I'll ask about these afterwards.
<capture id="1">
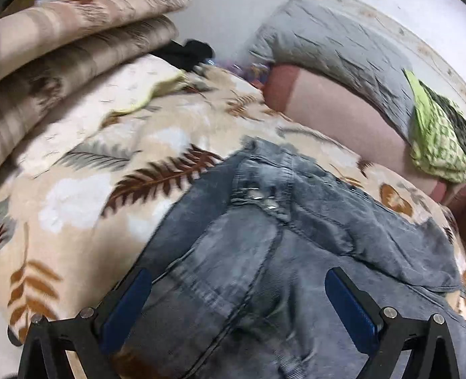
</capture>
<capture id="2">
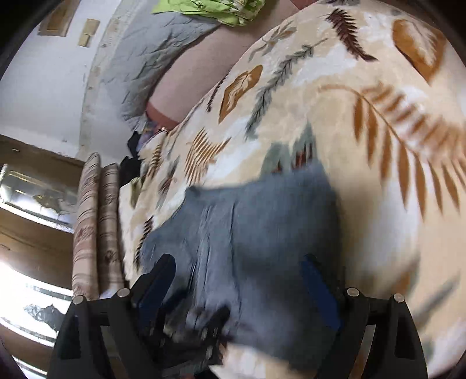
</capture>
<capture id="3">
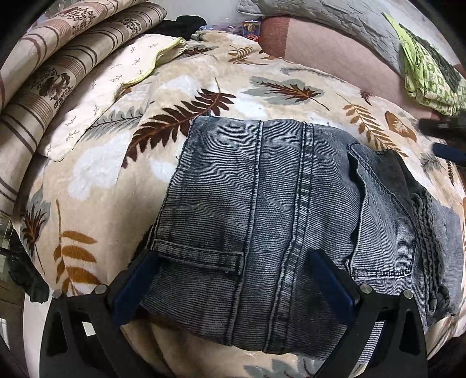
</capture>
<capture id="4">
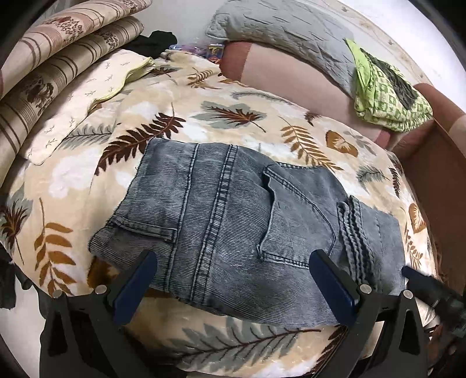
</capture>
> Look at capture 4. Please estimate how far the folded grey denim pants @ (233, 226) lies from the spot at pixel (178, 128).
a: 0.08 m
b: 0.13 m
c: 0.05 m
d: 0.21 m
d
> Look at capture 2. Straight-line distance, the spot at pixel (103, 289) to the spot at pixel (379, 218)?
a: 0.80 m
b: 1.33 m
a
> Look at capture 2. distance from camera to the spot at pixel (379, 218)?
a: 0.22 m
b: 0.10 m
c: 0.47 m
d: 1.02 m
b
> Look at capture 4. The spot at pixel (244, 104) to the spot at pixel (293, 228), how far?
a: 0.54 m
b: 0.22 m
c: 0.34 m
c
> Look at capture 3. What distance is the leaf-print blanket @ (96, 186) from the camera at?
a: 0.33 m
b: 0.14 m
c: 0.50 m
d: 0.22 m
b
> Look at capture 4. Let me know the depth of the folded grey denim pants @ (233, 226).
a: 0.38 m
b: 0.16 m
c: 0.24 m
b
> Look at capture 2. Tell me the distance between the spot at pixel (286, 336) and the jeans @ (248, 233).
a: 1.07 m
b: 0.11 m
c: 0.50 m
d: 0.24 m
b
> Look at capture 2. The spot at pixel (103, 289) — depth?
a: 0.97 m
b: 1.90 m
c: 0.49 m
c
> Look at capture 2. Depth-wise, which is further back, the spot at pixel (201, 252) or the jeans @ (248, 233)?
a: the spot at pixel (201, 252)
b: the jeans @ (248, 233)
a
